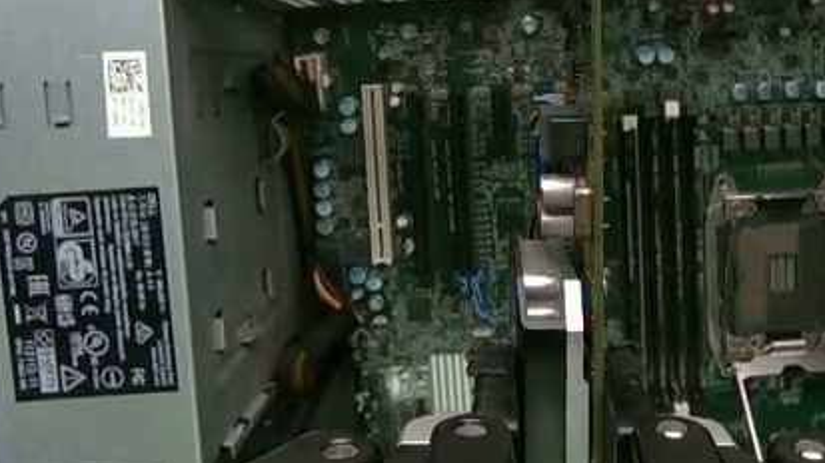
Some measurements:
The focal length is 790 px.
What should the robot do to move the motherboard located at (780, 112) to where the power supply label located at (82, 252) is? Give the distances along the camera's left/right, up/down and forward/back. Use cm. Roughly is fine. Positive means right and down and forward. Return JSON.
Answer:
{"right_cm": -26, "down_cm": 5, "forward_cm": -15}
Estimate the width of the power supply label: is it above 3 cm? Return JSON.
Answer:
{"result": true}
